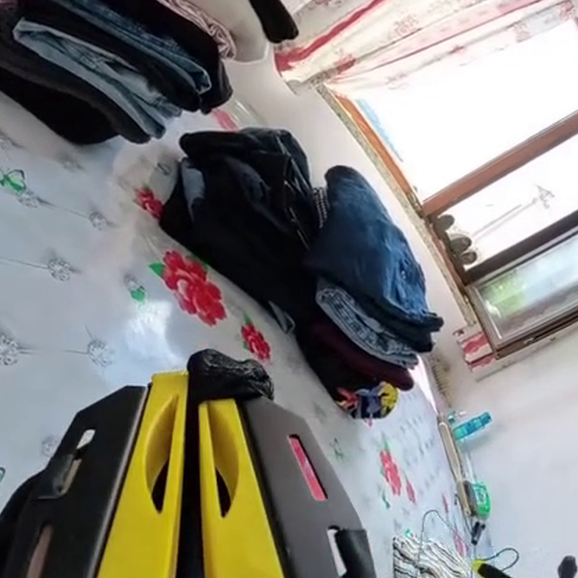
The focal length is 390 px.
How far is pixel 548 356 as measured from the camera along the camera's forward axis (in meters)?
2.307

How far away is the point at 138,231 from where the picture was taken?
63.0 centimetres

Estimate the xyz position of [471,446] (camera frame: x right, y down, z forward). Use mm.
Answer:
(1218, 932, 2274)

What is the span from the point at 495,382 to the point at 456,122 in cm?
162.2

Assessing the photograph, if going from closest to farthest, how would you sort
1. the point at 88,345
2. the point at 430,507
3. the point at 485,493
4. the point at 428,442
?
the point at 88,345 → the point at 430,507 → the point at 428,442 → the point at 485,493

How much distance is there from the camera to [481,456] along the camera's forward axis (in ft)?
7.164

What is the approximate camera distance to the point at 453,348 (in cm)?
264.7

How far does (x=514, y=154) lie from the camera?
220.4cm

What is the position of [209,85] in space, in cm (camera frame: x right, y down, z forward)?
(-12.1, -35.9, 63.9)

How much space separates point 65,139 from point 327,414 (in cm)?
77.3

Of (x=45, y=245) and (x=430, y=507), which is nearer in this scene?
(x=45, y=245)

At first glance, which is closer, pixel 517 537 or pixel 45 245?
pixel 45 245

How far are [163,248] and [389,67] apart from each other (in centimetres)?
159.6

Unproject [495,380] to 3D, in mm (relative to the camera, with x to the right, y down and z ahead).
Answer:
(1422, 540, 2464)

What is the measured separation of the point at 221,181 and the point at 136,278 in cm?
28.4

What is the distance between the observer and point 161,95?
0.607 metres

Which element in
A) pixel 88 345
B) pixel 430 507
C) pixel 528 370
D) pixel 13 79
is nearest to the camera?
pixel 88 345

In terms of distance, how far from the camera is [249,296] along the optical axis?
2.737 ft

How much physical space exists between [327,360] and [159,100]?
2.057 feet

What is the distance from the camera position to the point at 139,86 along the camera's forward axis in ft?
1.899

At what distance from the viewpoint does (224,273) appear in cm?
78.0

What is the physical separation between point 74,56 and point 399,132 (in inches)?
80.66
